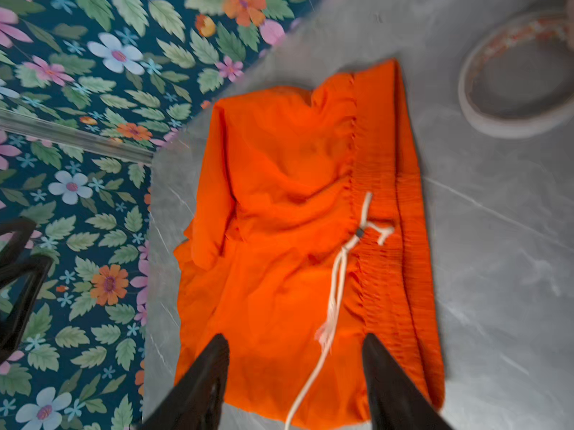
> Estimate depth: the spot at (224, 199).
41.7 cm
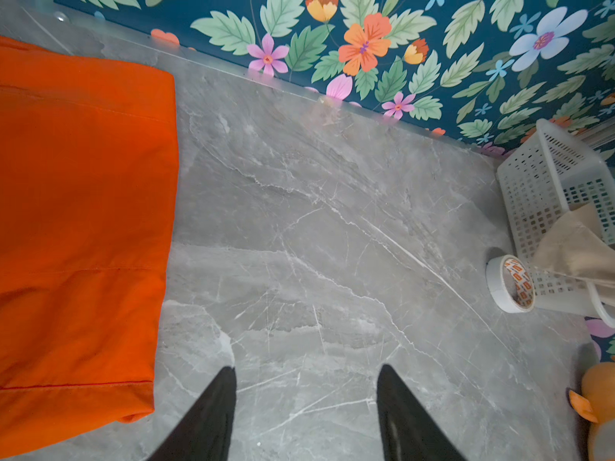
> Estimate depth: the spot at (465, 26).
35.8 cm
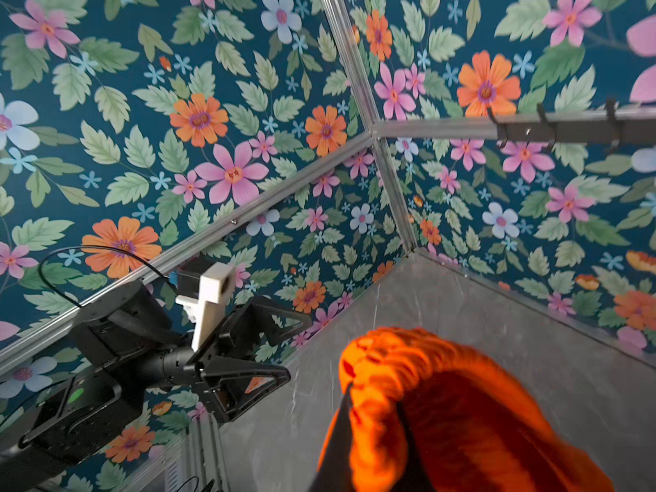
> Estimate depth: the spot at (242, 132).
64.7 cm
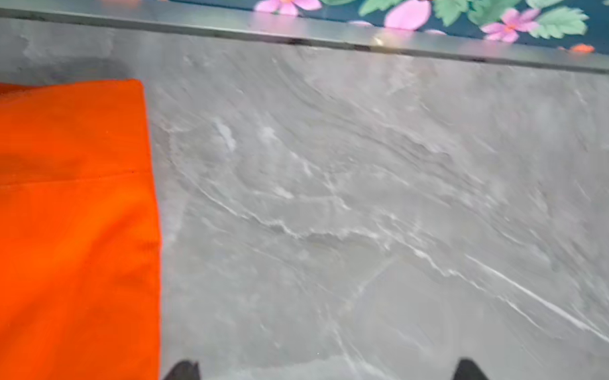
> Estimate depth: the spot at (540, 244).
39.3 cm
